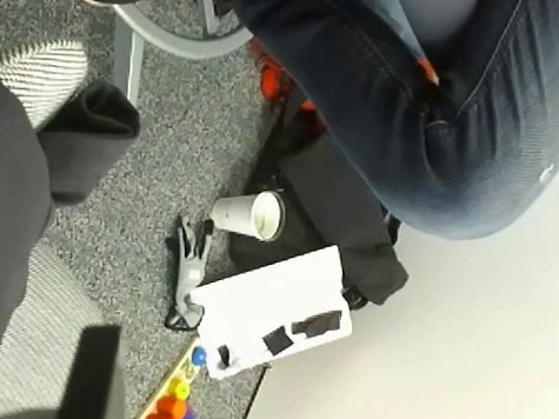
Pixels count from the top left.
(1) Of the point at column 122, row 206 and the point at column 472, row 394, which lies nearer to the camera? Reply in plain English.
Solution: The point at column 122, row 206 is the nearer one.
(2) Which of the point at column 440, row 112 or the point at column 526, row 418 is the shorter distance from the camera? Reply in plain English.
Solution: That's the point at column 440, row 112.
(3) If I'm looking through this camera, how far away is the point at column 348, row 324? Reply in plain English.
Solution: Its depth is about 1.88 m.
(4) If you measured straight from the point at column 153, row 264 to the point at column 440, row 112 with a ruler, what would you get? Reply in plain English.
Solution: Close to 0.74 m.
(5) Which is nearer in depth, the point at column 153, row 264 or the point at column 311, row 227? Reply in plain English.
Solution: The point at column 153, row 264, by the look of it.
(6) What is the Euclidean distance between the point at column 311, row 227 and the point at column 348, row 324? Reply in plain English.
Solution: Somewhere around 0.24 m.
